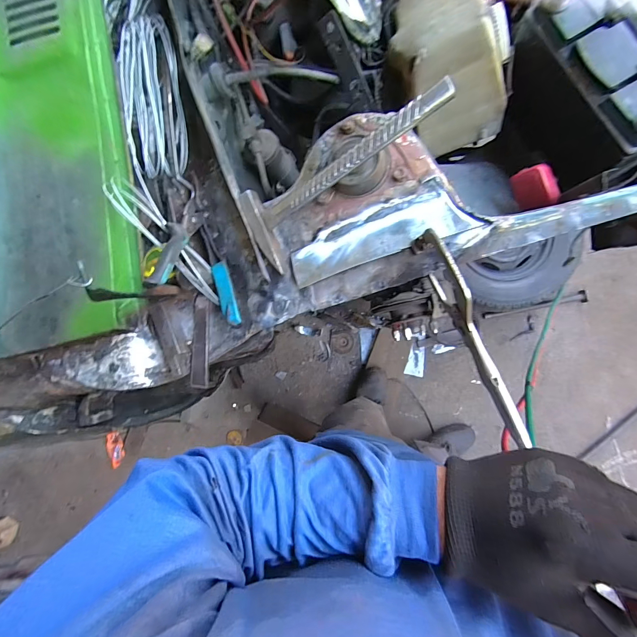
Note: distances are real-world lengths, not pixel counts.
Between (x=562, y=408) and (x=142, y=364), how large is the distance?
1515 millimetres

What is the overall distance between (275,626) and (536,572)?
0.149 metres

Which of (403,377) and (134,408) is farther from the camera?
(403,377)

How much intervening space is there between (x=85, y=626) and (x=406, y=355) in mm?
1310

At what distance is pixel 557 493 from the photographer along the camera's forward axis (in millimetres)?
200

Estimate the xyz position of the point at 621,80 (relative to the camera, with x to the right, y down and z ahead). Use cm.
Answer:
(35.8, -28.2, 40.4)

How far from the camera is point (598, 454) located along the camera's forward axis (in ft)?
4.386

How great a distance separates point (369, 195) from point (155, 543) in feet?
1.301

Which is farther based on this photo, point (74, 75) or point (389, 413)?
point (389, 413)

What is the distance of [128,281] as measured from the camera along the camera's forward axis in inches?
16.86

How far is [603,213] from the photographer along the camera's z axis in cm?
37.1

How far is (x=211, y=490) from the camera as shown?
26.9cm

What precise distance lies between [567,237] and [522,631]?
1297 mm

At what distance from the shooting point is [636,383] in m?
1.319

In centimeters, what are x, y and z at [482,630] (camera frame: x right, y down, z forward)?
(10.6, 20.1, 22.0)

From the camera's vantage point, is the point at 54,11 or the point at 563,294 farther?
the point at 563,294

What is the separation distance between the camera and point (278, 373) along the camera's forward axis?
1458 millimetres

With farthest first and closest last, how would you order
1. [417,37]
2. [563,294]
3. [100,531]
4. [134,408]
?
[563,294]
[134,408]
[417,37]
[100,531]

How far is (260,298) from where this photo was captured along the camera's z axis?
1.571 ft

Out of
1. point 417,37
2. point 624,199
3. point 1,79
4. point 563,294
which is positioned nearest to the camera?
point 624,199

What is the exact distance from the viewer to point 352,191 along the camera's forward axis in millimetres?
422

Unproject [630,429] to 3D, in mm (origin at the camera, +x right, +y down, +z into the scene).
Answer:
(1208, 428, 1324)

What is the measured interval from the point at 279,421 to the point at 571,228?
126.3 centimetres
